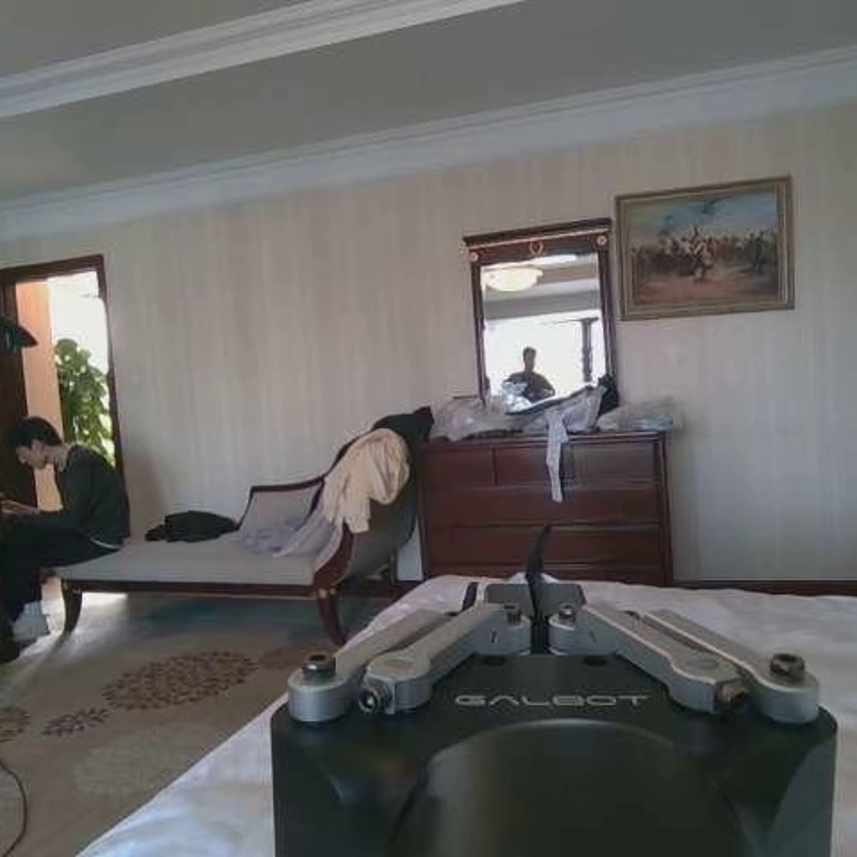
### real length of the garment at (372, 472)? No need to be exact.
0.48 metres.

